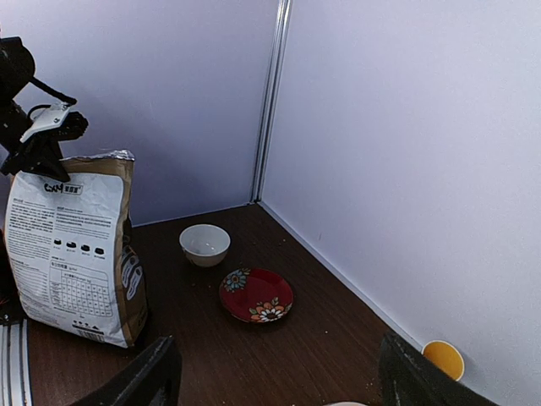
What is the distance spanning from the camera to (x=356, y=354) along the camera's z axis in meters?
0.49

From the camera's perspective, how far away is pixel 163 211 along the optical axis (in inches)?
32.33

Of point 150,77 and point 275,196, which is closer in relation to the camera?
point 150,77

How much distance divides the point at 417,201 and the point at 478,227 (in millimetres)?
136

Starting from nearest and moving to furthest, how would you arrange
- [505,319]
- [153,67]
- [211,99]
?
[505,319]
[153,67]
[211,99]

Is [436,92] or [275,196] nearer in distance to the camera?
[436,92]

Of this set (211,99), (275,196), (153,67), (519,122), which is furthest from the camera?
(275,196)

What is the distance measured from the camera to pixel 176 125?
72.7 centimetres

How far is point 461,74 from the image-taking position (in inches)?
15.53

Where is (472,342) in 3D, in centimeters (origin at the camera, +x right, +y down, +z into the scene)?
(39.0, 28.0, 42.6)

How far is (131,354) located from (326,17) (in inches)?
33.36

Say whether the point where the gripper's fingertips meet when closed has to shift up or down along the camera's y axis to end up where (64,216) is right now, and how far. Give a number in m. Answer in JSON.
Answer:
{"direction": "up", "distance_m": 0.031}

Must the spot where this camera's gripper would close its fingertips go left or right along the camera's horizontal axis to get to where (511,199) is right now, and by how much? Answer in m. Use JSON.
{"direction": "right", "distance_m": 0.386}

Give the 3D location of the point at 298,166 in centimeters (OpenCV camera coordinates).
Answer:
(6.7, -9.8, 80.0)

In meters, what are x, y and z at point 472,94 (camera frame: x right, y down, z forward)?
(0.337, -0.182, 0.387)

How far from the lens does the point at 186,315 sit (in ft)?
1.70

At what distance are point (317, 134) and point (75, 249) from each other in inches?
23.56

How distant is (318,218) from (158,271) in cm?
43.0

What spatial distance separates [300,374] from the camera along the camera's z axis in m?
0.44

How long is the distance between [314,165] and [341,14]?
0.40 metres

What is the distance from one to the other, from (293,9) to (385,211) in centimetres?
60.8

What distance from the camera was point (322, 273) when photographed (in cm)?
69.2

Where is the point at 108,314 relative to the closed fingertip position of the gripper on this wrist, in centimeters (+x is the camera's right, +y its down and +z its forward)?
(-25.4, 11.7, 27.0)

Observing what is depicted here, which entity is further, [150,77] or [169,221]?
[169,221]

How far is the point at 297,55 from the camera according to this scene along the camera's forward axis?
0.72 metres

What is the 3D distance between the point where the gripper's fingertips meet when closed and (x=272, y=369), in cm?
42.9

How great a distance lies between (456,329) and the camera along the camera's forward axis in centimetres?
45.6
